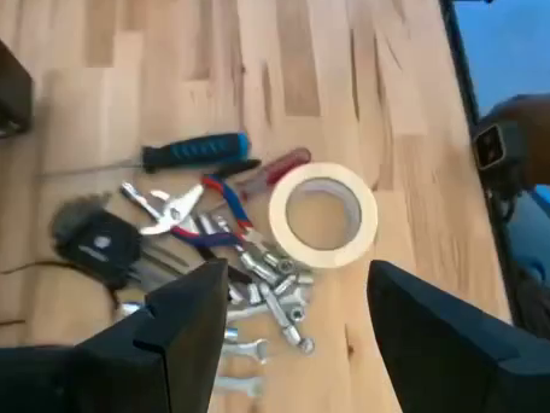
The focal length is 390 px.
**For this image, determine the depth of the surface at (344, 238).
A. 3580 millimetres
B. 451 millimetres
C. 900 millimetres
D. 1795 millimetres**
B

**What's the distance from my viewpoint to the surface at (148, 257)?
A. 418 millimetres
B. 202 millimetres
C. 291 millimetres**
A

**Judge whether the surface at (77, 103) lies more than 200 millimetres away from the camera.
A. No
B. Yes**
B

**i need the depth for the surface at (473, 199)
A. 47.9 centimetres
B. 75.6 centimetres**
A

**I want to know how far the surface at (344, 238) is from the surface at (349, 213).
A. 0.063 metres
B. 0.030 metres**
B

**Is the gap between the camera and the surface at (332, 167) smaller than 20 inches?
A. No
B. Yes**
B

